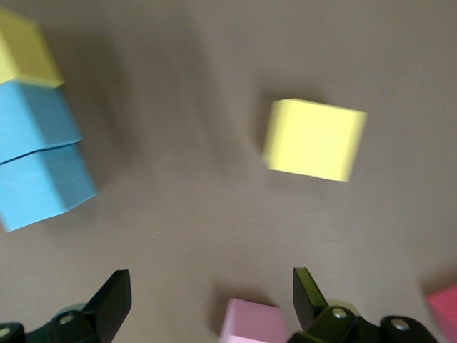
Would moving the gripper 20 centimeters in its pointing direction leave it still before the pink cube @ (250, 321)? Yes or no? no
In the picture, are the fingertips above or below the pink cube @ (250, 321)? above
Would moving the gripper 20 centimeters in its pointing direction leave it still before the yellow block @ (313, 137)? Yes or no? no
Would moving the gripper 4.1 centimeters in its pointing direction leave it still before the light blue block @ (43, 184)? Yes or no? yes
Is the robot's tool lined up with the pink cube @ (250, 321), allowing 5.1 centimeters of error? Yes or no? no
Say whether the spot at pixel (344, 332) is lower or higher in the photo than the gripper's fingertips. lower
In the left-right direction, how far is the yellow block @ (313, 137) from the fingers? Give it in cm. 8.1 right
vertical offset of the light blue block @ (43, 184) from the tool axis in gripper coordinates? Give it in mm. 40 up
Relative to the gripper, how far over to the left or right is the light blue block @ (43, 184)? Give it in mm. 155 left
